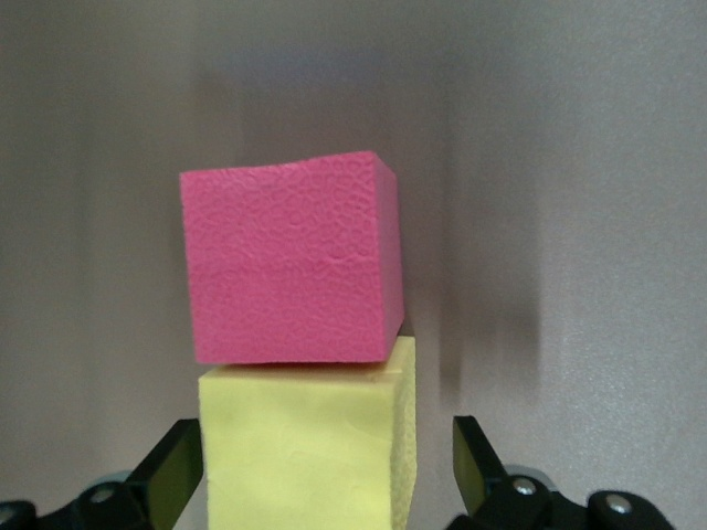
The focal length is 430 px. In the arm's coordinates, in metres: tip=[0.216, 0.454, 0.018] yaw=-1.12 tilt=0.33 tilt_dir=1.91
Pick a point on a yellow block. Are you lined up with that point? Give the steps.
Yellow block: at (304, 447)
Where the gripper would land: (328, 422)
Error right in the image ≈ 0.008 m (as if seen from straight overhead; perspective puts the point's pixel left of the landing spot)
Error up in the image ≈ 0.010 m (as if seen from straight overhead; perspective puts the point's pixel below the landing spot)
Image right, in the arm's axes = (cos(yaw), sin(yaw)) = (cos(-1.12), sin(-1.12)) = (0.436, -0.900)
Image up, in the arm's axes = (-sin(yaw), cos(yaw)) = (0.900, 0.436)
Move = error right × image right + error up × image up = 0.008 × (0.436, -0.900) + 0.010 × (0.900, 0.436) = (0.012, -0.003) m
New position = tip + move = (0.216, 0.454) + (0.012, -0.003) = (0.228, 0.451) m
Distance to move = √(0.012² + (-0.003)²) = 0.012 m
Lined up (within 0.02 m)? 0.012 < 0.02, so yes
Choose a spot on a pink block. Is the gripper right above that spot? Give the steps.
Pink block: at (291, 258)
Where the gripper would land: (328, 422)
Error right in the image ≈ 0.005 m (as if seen from straight overhead; perspective puts the point's pixel left of the landing spot)
Error up in the image ≈ 0.064 m
Image right, in the arm's axes = (cos(yaw), sin(yaw)) = (cos(-1.12), sin(-1.12)) = (0.436, -0.900)
Image up, in the arm's axes = (-sin(yaw), cos(yaw)) = (0.900, 0.436)
Move = error right × image right + error up × image up = 0.005 × (0.436, -0.900) + 0.064 × (0.900, 0.436) = (0.060, 0.023) m
New position = tip + move = (0.216, 0.454) + (0.060, 0.023) = (0.276, 0.477) m
Distance to move = √(0.060² + 0.023²) = 0.064 m
Lined up (within 0.02 m)? 0.064 ≥ 0.02, so no
